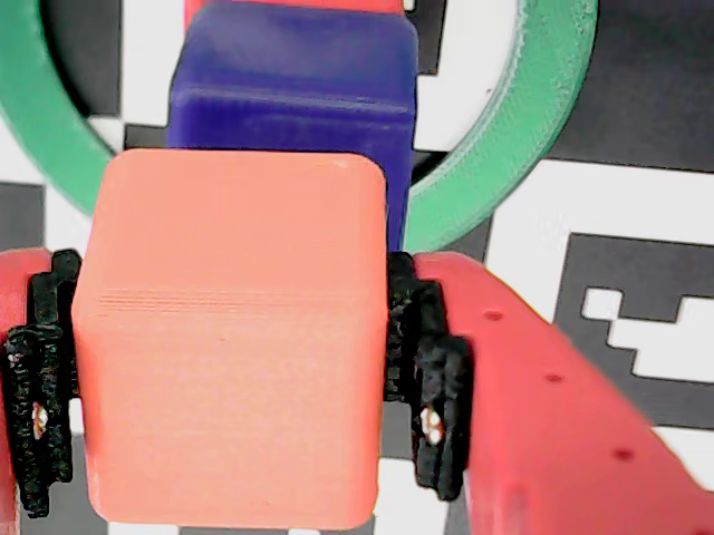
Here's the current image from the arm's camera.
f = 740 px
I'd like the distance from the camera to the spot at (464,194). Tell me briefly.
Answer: Looks like 96 mm.
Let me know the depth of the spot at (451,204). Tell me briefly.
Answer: 96 mm.
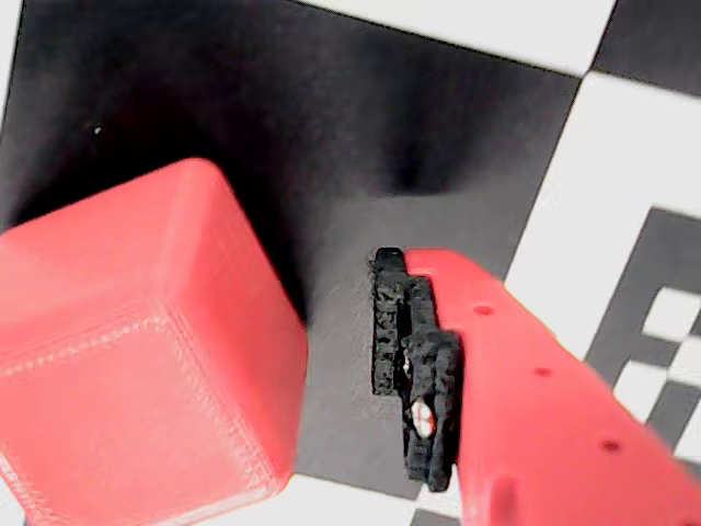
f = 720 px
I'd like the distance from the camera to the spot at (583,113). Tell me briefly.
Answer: Looks like 99 mm.
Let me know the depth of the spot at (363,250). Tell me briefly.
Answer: 110 mm.
